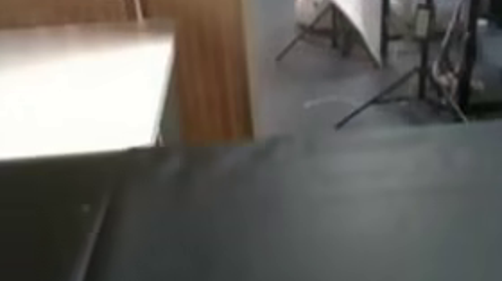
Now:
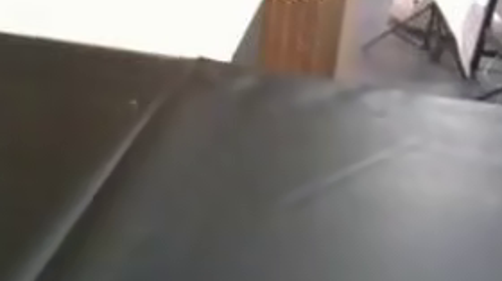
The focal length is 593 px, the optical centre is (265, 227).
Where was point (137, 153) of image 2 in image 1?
[99, 253]
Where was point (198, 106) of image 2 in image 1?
[139, 196]
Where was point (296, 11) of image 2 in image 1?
[204, 63]
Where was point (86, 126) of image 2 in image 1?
[52, 239]
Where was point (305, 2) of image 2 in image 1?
[210, 54]
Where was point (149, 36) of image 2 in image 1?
[81, 135]
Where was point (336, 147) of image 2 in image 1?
[259, 206]
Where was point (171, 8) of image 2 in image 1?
[92, 100]
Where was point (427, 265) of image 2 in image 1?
out of view
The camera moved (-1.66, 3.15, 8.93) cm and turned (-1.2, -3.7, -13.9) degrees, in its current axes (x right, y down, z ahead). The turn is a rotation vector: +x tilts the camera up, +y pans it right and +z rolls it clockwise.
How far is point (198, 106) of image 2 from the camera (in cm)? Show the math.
Match in image 1: (139, 196)
Lens distortion: small
Without the rotation = (139, 196) rotated by (1.2, 3.7, 13.9) degrees = (190, 160)
Disparity in y = 160 - 106 = 54 px
Pixels from centre = 160 - 227 = -67 px
Depth = (focal length * move down - pixels from centre * move ahead) / disparity = (593 * 3.15 - (-67) * 8.93) / 54 = (1867.95 - (-598.31)) / 54 = 2466.26 / 54 = 45.7 cm
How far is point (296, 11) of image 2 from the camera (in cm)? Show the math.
Match in image 1: (204, 63)
Lens distortion: small
Without the rotation = (204, 63) rotated by (1.2, 3.7, 13.9) degrees = (285, 45)
Disparity in y = 45 - 11 = 34 px
Pixels from centre = 45 - 227 = -182 px
Depth = (focal length * move down - pixels from centre * move ahead) / disparity = (593 * 3.15 - (-182) * 8.93) / 34 = (1867.95 - (-1625.26)) / 34 = 3493.21 / 34 = 102.7 cm
